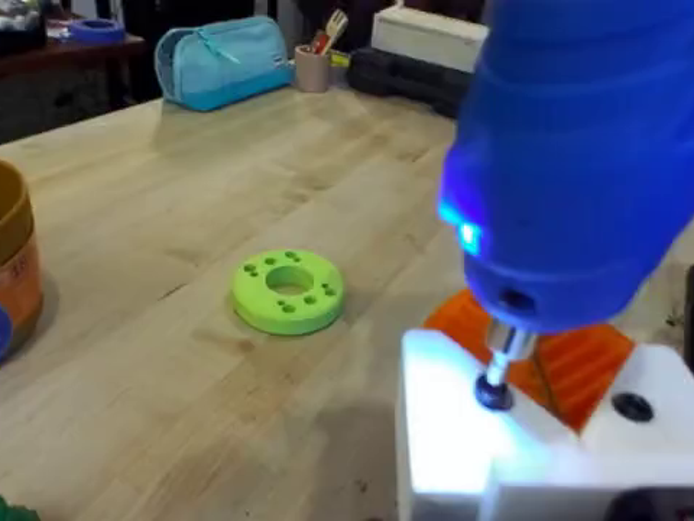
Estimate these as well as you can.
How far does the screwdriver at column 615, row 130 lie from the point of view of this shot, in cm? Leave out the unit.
9.2

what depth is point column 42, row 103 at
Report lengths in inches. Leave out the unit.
103.5

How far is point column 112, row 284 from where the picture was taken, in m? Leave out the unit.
0.428

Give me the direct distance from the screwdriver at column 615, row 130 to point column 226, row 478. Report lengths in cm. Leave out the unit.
28.1

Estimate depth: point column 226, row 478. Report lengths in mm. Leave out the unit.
302

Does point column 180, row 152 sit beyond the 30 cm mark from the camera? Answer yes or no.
yes

